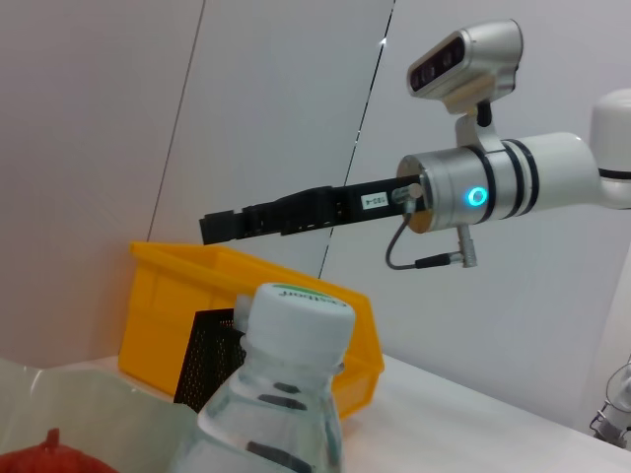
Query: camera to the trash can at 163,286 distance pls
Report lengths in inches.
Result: Close to 20.7 in.
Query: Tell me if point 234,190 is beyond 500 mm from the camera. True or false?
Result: true
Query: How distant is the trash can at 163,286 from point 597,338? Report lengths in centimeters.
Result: I get 59.0 cm.
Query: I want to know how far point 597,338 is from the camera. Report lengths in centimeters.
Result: I'd say 80.6 cm.
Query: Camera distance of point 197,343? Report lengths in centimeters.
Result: About 39.9 cm from the camera.
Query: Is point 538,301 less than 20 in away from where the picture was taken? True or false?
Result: false
